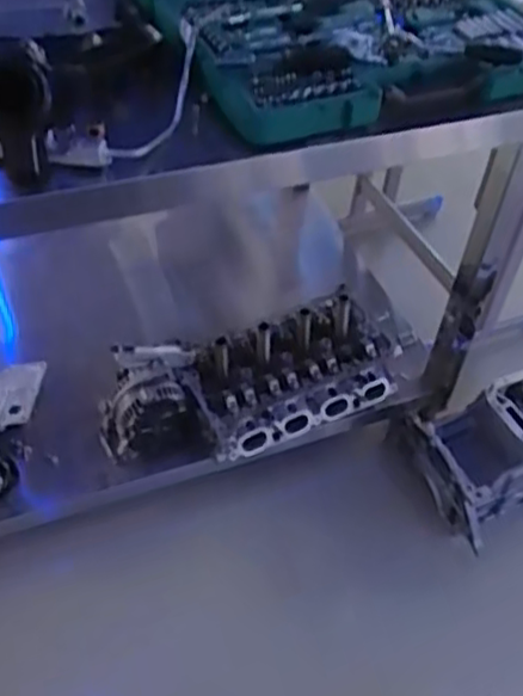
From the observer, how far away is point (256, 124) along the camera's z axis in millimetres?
985

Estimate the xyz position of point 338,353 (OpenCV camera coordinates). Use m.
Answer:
(0.144, 0.011, 1.494)

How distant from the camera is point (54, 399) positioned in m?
1.52

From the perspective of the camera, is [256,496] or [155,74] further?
[256,496]

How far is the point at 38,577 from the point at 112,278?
0.62 m

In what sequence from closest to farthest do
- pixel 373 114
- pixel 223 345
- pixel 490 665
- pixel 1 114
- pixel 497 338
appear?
pixel 1 114
pixel 373 114
pixel 223 345
pixel 490 665
pixel 497 338

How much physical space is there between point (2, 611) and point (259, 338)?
0.75 metres

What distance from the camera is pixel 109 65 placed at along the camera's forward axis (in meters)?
0.98

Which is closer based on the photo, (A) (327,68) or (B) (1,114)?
(B) (1,114)

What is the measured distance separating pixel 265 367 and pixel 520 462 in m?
0.50

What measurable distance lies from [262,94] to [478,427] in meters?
0.83

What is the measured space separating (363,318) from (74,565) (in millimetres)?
757

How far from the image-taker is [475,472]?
1.51 m

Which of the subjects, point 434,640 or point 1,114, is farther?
point 434,640

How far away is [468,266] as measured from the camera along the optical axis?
4.823 ft

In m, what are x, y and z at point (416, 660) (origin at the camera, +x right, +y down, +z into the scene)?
(0.307, 0.620, 1.623)

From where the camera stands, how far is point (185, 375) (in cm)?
144.4

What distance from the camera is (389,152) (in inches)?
43.05

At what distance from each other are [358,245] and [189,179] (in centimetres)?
111.2

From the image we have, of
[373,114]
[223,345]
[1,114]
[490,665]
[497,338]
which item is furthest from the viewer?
[497,338]

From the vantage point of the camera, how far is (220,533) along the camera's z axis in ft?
5.44

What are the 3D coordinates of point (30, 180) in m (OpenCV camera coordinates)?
(-0.263, -0.190, 0.904)

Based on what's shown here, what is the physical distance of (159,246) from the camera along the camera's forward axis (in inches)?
73.19
